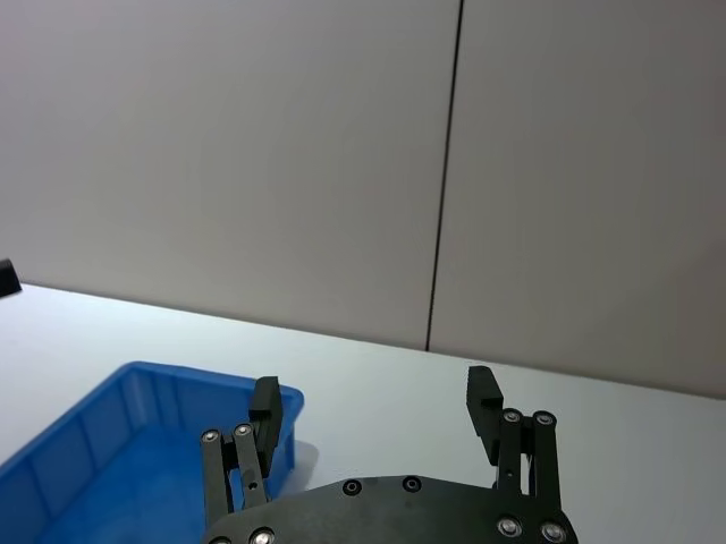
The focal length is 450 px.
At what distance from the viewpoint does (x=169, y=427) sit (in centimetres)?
43.3

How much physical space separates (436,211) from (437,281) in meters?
0.088

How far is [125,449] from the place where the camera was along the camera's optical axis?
41.1 centimetres

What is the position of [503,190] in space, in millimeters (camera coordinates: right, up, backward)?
(155, 89, -487)

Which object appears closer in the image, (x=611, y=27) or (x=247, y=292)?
(x=611, y=27)

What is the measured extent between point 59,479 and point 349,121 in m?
0.432

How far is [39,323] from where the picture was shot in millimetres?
615

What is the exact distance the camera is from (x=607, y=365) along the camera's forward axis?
53.0 cm

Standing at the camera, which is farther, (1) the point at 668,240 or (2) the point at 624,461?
(1) the point at 668,240

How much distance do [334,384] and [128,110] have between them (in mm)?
439

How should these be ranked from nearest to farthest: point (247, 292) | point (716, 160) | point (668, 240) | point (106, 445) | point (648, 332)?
point (106, 445), point (716, 160), point (668, 240), point (648, 332), point (247, 292)

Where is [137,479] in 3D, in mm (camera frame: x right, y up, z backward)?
(-192, -179, -382)

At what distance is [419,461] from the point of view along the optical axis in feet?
1.367

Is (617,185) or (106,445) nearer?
(106,445)

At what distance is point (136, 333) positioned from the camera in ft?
1.971

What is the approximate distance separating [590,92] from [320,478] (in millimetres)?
443

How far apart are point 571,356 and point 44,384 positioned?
24.14 inches

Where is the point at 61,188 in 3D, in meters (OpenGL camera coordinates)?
(-0.441, 0.124, -0.654)

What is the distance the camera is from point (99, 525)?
0.344 metres

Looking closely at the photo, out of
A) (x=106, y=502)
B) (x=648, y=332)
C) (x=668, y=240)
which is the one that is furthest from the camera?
(x=648, y=332)

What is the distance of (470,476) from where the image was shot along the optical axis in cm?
40.2

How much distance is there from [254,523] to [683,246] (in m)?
0.510

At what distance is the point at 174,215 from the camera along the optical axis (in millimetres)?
620
